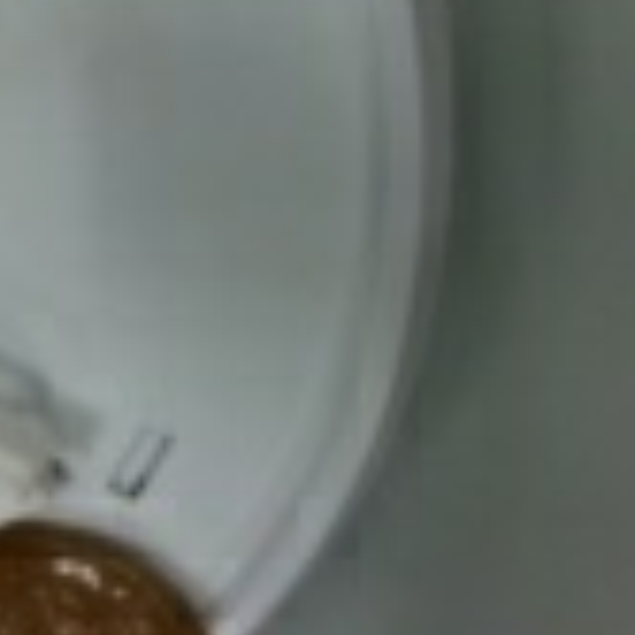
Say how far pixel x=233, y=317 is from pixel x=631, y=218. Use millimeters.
113 mm
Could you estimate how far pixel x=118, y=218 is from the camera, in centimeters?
17.9 cm
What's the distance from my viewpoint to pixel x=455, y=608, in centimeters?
29.0 cm
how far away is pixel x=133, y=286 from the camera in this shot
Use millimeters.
184 mm
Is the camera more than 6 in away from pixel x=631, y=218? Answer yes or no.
Yes
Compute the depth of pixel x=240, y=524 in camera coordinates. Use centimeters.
20.3 cm
